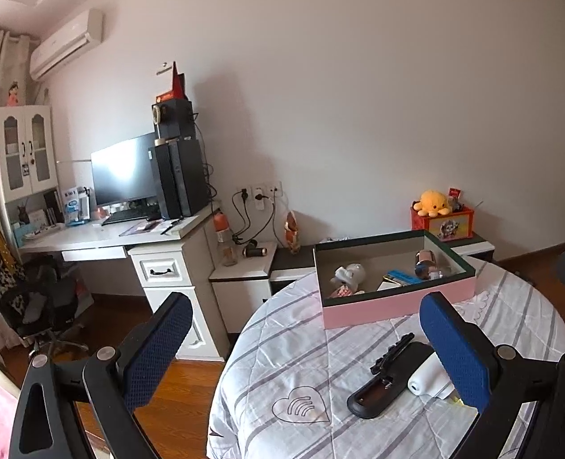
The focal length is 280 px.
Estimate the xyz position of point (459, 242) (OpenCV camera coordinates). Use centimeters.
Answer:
(94.0, 8.1, 125.1)

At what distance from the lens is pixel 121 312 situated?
5.932 feet

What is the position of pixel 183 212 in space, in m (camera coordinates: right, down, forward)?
(-0.482, -0.075, 1.273)

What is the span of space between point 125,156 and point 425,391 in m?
1.698

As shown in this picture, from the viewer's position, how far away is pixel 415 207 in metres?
1.355

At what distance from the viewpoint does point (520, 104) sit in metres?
1.173

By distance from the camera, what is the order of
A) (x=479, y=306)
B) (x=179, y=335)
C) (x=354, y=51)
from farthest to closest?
(x=354, y=51) > (x=479, y=306) > (x=179, y=335)

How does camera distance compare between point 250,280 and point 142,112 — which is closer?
point 250,280

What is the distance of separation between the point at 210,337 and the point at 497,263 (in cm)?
188.5

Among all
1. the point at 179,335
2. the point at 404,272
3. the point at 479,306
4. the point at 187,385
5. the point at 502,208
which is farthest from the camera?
the point at 502,208

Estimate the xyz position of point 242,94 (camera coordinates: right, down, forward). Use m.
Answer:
(-0.233, -0.744, 1.385)

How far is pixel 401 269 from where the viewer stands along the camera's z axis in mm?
557

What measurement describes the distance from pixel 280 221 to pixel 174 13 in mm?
1527

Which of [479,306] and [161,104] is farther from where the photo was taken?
[161,104]

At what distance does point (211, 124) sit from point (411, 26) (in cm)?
133.1

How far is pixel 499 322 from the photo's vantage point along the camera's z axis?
1.045 ft

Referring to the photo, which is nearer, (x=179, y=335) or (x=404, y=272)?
(x=179, y=335)

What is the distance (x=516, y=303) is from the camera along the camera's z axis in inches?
13.39

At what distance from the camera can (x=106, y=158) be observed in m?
1.411

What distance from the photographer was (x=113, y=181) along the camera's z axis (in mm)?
1446

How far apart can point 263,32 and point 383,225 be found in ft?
4.331

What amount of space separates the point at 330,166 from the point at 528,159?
4.703 feet

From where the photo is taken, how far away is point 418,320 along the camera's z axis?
1.297ft
